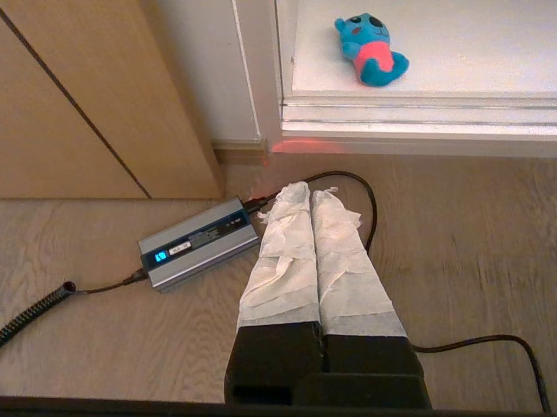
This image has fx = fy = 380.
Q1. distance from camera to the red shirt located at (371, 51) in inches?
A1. 29.1 in

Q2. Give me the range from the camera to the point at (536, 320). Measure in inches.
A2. 25.8 in

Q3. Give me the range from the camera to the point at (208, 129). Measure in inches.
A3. 29.1 in

